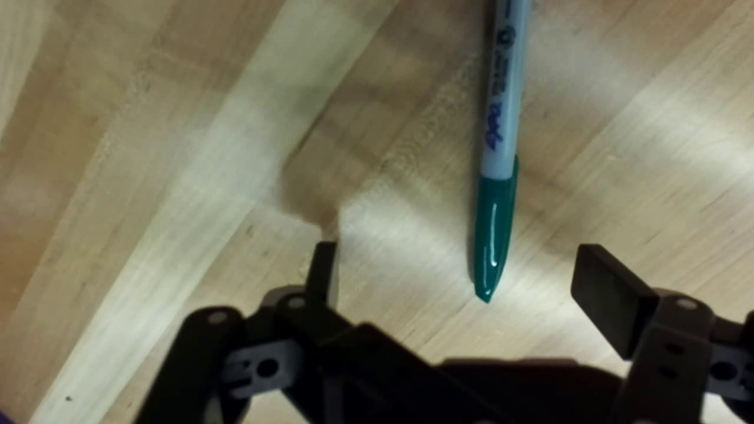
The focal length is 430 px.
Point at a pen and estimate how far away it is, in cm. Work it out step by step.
Pixel: (500, 124)
Edges: (481, 149), (516, 151)
Span in pixels = √((516 - 481)² + (151 - 149)²) = 35 px
Physical span ≈ 1.1 cm
Distance = focal length · physical span / span in pixels = 430 · 1.1 / 35 = 13.5 cm
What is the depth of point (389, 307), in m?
0.17
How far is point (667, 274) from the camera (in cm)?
17.0
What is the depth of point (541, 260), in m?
0.17
